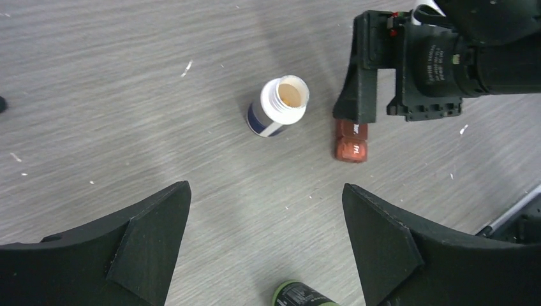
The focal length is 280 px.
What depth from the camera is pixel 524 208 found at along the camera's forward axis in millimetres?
468

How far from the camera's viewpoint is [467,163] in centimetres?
44.9

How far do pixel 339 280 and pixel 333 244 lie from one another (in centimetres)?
4.4

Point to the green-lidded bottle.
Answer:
(305, 295)

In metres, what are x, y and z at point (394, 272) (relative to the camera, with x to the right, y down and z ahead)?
(0.040, 0.038, 0.087)

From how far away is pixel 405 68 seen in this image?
245mm

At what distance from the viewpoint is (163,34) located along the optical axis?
321 millimetres

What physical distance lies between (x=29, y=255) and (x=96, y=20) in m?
0.334

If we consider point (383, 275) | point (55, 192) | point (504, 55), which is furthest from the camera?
point (55, 192)

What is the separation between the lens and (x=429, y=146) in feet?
1.401

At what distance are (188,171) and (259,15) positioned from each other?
0.228m

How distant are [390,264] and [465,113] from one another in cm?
49.0

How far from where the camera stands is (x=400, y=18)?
0.241 metres

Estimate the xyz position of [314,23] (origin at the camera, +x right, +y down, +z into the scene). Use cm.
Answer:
(6.3, -18.7, 39.6)

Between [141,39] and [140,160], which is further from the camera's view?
[141,39]

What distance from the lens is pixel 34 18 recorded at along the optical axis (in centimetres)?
28.0

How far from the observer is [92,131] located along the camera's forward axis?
0.280 meters

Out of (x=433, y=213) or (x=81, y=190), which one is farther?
(x=433, y=213)
